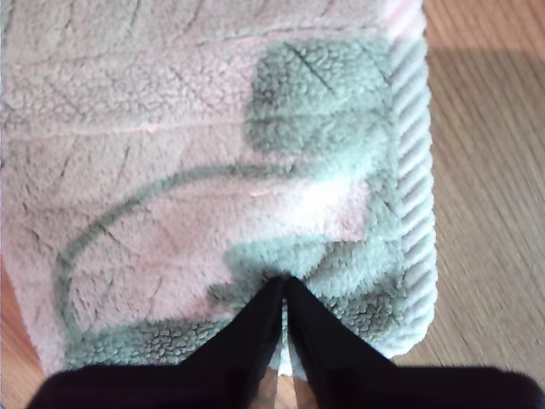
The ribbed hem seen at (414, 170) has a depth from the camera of 0.117 metres.
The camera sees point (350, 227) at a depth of 0.119 metres.
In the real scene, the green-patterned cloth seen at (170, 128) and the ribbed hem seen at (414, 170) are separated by 0.074 metres, point to point.
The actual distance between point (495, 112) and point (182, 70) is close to 0.095 metres.
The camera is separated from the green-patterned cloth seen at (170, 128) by 0.116 metres.
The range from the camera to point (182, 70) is 0.111 metres.
